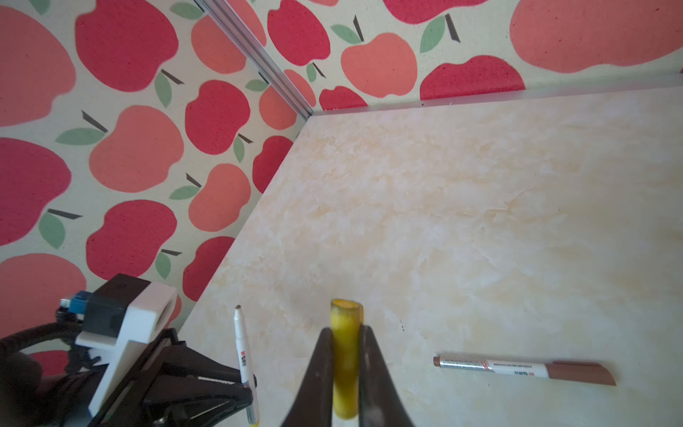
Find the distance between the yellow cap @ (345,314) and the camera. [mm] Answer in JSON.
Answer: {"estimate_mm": 85}
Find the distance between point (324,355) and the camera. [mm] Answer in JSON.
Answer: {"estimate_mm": 75}
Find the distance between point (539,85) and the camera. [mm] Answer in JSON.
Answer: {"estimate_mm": 376}
